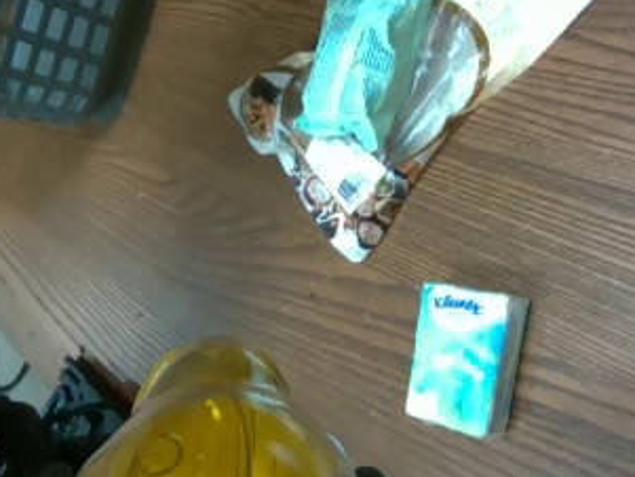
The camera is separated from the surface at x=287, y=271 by 49.4 cm.
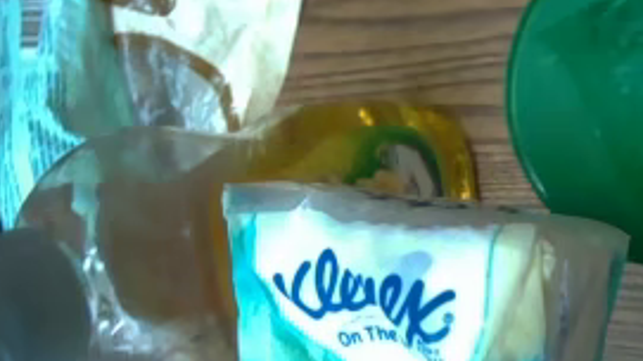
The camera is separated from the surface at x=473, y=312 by 8.4 cm.
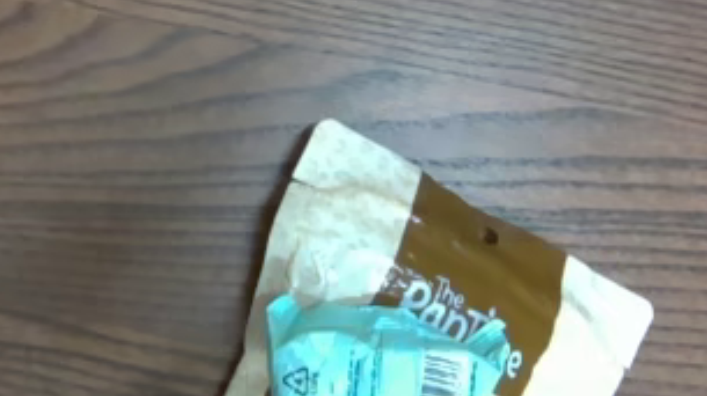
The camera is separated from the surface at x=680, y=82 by 32.0 cm.
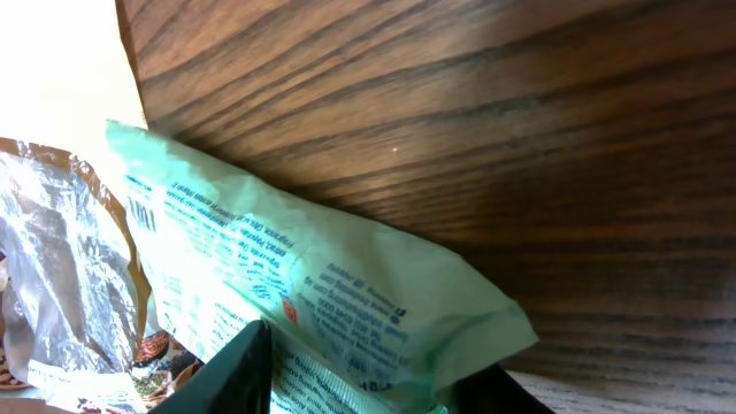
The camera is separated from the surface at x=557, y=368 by 8.3 cm.
